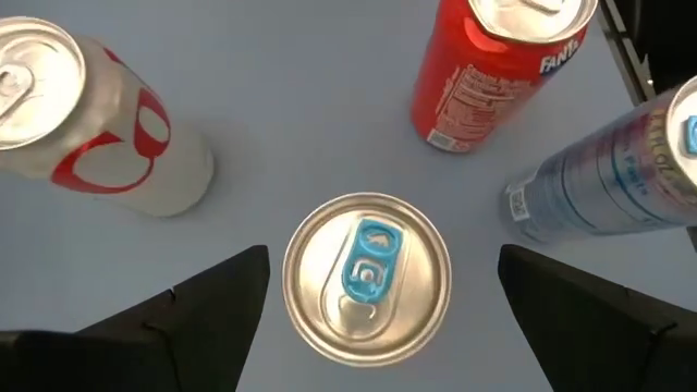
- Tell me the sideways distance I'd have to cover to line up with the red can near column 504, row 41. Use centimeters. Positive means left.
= -5.0
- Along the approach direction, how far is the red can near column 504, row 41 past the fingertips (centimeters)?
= 5.5
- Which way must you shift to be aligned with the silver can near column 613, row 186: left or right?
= right
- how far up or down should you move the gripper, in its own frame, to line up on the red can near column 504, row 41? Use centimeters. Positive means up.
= 6.7
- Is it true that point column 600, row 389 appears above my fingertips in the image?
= No.
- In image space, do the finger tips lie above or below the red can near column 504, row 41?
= Below.
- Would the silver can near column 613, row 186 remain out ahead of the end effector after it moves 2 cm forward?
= Yes.
